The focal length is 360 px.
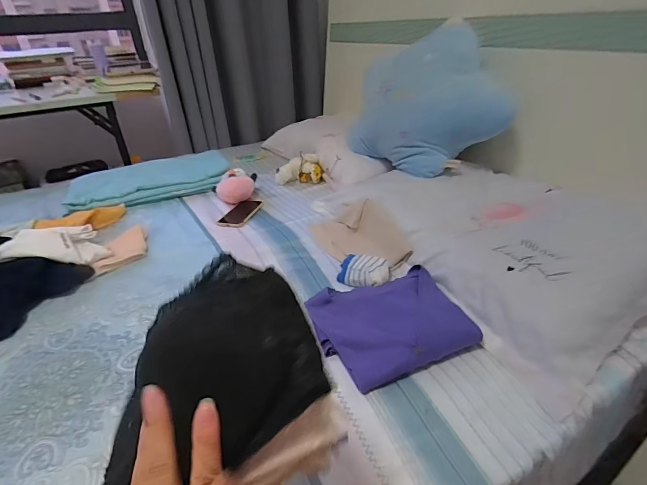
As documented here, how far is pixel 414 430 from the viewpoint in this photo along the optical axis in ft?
1.569

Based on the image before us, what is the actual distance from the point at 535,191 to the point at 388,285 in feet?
1.373

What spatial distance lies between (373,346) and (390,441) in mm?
135

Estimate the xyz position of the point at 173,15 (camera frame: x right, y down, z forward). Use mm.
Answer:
(-543, -820, 1290)

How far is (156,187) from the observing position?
1.132 meters

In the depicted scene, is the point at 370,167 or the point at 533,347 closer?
the point at 533,347

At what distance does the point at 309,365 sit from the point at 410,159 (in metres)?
0.801

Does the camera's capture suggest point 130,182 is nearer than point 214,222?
No

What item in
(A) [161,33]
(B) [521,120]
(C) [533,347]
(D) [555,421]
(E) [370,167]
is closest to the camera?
(D) [555,421]

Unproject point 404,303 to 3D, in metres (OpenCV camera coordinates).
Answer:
(0.138, 0.104, 0.606)

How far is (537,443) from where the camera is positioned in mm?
458

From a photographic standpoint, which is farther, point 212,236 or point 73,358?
point 212,236

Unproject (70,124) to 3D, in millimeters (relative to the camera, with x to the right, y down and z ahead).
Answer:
(-1485, -692, 2091)

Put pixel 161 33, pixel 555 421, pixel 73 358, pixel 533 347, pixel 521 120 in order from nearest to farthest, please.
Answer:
pixel 555 421
pixel 533 347
pixel 73 358
pixel 521 120
pixel 161 33

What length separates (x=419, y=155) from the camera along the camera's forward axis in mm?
915

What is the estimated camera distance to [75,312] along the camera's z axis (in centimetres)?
70.0

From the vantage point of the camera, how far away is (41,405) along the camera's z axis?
20.90 inches

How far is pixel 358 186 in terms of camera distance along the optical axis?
1028mm

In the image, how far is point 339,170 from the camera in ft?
3.542

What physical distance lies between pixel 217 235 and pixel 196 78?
85.1 centimetres

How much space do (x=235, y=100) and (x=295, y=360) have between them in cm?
155.7

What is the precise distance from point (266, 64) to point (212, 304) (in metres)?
1.555

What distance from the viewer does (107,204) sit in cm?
104.7
